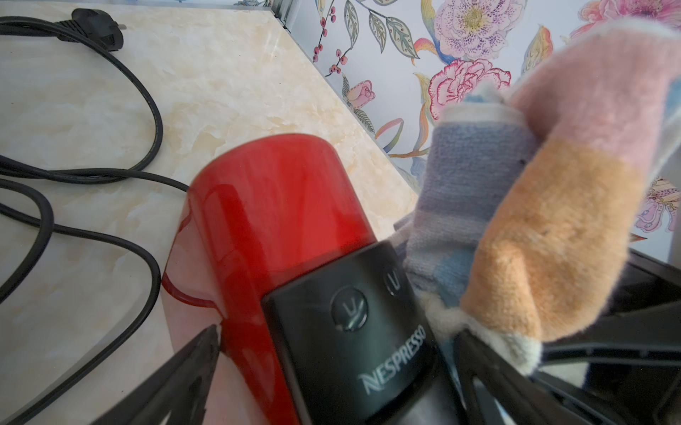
Depth of the plug from the viewer?
About 250 millimetres
I want to point straight at the plug. In my camera view, up or down?
Up
Does the plug lie on the left-hand or right-hand side of the gripper?
Left
